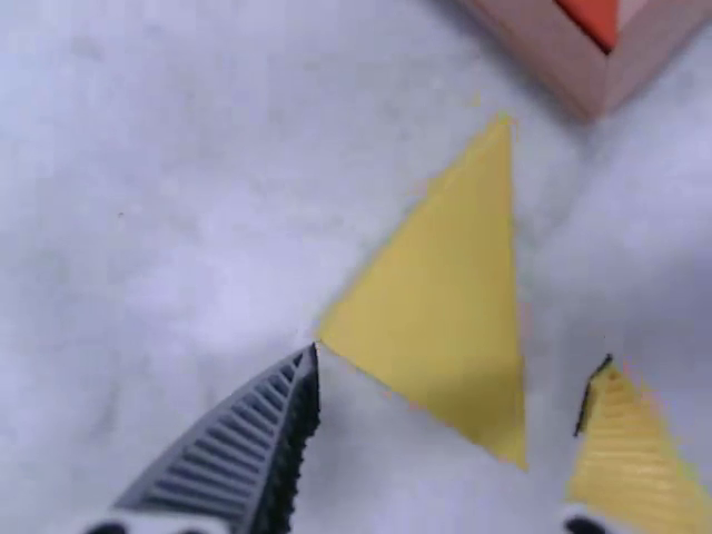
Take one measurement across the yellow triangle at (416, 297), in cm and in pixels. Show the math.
Real size ≈ 4.4 cm
Endpoints: (339, 302), (514, 293)
Size in pixels = √((514 − 339)² + (302 − 293)²) = 175 px
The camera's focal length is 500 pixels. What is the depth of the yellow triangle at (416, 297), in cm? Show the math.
Depth = focal length × real size / size in pixels = 500 × 4.4 / 175 = 12.6 cm
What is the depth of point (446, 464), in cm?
14.8
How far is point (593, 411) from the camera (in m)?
0.101
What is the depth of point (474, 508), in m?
0.154
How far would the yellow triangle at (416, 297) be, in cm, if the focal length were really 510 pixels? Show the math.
Depth = focal length × real size / size in pixels = 510 × 4.4 / 175 = 12.8 cm
